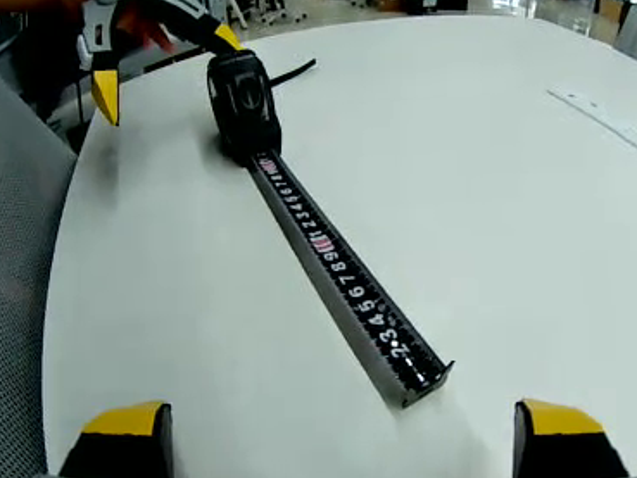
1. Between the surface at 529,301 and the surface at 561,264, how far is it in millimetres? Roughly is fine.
around 42 mm
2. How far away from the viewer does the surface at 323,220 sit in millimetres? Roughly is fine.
around 226 mm
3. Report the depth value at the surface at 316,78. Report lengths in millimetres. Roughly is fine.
around 431 mm
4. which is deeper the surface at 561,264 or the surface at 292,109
the surface at 292,109
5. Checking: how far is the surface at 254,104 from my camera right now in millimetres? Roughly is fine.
around 273 mm
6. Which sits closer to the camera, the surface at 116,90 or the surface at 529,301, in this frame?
the surface at 529,301
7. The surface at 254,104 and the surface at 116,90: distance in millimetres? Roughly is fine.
around 117 mm
